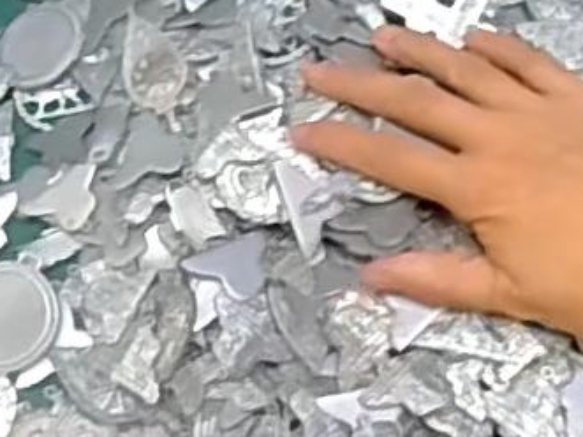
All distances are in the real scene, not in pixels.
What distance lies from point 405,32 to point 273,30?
0.053 metres

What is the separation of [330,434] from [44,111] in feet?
0.578

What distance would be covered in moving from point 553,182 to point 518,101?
0.123 ft

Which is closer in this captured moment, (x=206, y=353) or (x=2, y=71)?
(x=206, y=353)

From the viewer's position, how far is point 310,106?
40.0cm

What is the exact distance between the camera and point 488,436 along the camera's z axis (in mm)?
368

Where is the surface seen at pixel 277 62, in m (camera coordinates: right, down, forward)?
(-0.006, -0.062, 0.410)

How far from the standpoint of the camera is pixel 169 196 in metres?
0.390

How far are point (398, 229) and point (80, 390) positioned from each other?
5.06 inches

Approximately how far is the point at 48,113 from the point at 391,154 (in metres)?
0.147

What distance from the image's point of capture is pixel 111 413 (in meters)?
0.371

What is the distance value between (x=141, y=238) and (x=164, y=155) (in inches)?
1.31

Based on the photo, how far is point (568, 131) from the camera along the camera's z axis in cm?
36.1

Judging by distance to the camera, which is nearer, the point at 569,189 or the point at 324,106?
the point at 569,189

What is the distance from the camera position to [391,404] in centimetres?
36.6

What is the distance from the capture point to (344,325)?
37.4 centimetres

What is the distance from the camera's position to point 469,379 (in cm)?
37.3

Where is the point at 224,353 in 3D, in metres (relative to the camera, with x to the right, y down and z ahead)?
(-0.024, 0.048, 0.375)

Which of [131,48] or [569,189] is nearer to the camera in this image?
[569,189]

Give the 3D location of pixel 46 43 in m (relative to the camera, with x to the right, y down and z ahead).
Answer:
(-0.103, -0.074, 0.429)

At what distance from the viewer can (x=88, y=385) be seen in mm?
375
